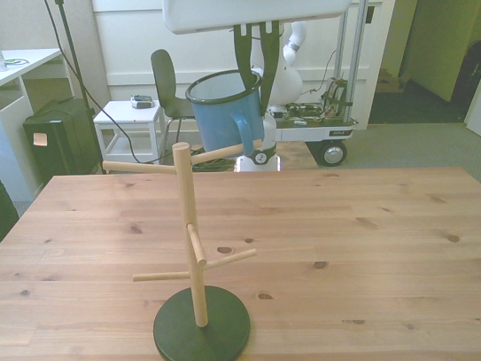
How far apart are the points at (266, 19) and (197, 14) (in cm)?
7.5
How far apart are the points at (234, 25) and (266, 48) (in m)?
0.043
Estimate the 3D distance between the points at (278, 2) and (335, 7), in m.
0.059
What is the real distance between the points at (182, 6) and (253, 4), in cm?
7.6
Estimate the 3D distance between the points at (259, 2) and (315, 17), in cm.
7.0
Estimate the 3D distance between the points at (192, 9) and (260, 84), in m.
0.109
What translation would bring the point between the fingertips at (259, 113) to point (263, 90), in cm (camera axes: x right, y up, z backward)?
0.2, 2.1, 1.9
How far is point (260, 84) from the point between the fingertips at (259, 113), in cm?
3.5
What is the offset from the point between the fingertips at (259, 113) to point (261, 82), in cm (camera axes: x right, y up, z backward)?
0.0, 2.9, 2.2
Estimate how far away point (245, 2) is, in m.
0.368
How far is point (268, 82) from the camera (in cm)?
39.8
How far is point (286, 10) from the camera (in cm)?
36.7
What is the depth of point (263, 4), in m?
0.367
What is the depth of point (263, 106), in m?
0.407
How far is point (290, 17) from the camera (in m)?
0.370
